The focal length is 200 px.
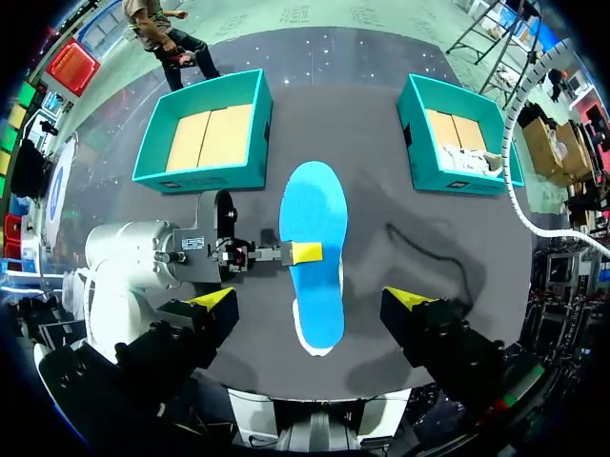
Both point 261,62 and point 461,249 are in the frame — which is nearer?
point 461,249

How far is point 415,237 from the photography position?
1.547 feet

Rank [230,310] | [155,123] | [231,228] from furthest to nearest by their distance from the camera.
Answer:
1. [155,123]
2. [231,228]
3. [230,310]

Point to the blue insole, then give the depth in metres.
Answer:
(315,200), 0.259 metres

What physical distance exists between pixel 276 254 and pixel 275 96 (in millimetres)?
555

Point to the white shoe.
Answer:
(300, 335)

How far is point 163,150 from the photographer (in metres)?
0.52

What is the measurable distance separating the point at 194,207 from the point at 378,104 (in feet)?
2.09

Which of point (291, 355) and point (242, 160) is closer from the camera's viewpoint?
point (291, 355)

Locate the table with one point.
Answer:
(400, 248)

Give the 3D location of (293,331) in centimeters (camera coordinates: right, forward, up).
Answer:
(-4.1, 45.1, -28.4)

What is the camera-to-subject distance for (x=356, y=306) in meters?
0.45

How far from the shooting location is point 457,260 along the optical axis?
453 mm

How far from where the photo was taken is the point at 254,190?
1.682 ft

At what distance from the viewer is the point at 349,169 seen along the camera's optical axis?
0.51 metres

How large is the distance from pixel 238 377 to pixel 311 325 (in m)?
0.44

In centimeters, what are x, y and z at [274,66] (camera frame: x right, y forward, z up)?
(-33.4, 153.3, 148.6)

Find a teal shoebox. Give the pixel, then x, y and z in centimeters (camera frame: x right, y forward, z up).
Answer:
(205, 175), at (-23.9, 41.4, 10.0)

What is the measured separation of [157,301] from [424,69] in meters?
2.77

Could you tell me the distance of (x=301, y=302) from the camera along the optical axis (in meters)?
0.23

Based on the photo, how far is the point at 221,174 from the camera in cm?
41.3
